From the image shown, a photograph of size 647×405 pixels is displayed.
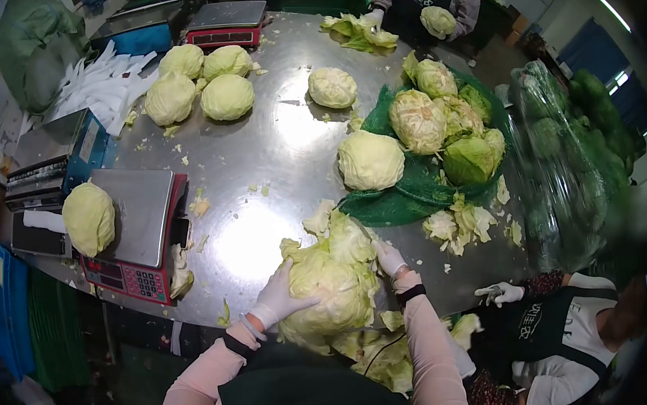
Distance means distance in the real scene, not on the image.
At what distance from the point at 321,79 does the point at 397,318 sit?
27.81 inches

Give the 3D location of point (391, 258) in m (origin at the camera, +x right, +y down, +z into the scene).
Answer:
(0.156, 0.128, 0.524)

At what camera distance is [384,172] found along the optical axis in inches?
22.84

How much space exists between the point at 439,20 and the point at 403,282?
1.038 metres

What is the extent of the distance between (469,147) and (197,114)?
2.771 ft

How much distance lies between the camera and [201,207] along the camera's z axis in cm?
54.4

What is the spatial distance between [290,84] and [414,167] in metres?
0.479

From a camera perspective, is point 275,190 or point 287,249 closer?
point 287,249

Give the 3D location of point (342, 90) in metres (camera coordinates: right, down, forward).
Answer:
(0.062, -0.337, 0.669)

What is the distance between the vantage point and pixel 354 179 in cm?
58.9

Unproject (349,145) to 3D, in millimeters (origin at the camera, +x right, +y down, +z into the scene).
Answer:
(67, -145, 597)

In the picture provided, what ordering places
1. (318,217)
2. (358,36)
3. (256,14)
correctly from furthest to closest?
(358,36) > (256,14) > (318,217)

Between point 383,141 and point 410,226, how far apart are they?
253mm

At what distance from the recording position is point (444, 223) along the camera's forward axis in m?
0.665

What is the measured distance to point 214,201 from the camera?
1.831ft

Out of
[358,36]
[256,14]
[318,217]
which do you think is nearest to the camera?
[318,217]

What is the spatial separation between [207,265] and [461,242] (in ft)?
2.388

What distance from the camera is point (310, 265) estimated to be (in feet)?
1.580

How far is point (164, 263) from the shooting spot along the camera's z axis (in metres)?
0.414

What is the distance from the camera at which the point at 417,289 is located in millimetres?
454

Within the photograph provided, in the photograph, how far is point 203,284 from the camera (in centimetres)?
49.7
